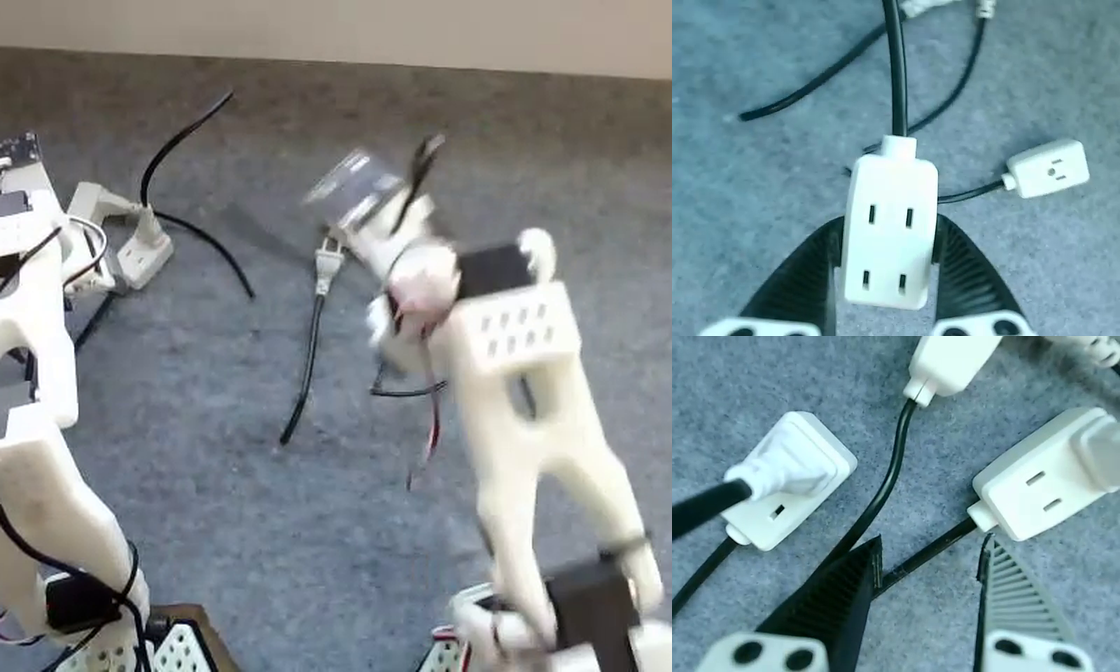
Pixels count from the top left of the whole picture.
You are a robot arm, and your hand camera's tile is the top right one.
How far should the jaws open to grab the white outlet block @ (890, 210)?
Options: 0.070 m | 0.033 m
0.033 m
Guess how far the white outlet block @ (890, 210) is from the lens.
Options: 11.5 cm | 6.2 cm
11.5 cm
